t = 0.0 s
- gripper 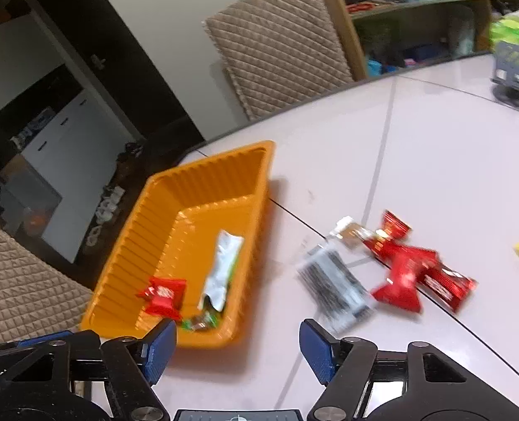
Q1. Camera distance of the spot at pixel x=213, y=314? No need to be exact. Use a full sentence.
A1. The spot at pixel x=213, y=314 is at a depth of 0.31 meters.

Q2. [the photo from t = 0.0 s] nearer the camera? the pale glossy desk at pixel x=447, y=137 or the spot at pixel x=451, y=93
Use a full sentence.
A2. Measured from the camera, the closer of the pale glossy desk at pixel x=447, y=137 and the spot at pixel x=451, y=93 is the pale glossy desk at pixel x=447, y=137.

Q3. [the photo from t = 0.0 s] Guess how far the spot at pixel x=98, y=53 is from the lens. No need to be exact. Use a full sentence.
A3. Measured from the camera, the spot at pixel x=98, y=53 is 2.48 meters away.

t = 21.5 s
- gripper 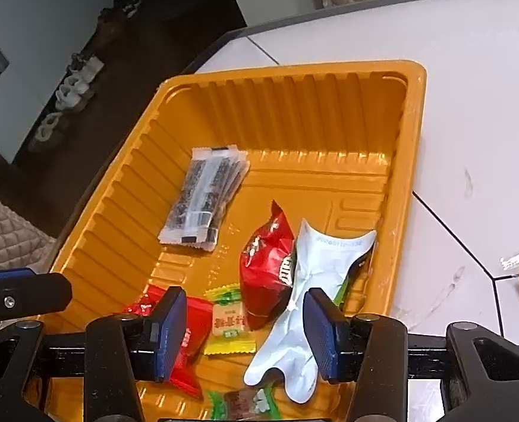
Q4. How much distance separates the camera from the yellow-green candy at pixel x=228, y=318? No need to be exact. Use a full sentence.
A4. In camera coordinates, the yellow-green candy at pixel x=228, y=318 has a depth of 0.27 meters.

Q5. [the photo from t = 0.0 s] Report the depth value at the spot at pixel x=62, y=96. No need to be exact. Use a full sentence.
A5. The distance between the camera and the spot at pixel x=62, y=96 comes out to 2.30 meters.

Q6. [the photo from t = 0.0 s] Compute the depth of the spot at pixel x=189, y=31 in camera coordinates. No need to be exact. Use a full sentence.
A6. The spot at pixel x=189, y=31 appears at a camera distance of 1.17 meters.

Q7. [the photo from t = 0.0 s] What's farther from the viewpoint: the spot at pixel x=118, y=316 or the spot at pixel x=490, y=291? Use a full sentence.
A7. Of the spot at pixel x=118, y=316 and the spot at pixel x=490, y=291, the one farther from the camera is the spot at pixel x=118, y=316.

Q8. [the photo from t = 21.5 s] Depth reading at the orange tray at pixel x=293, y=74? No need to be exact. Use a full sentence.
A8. The depth of the orange tray at pixel x=293, y=74 is 0.31 meters.

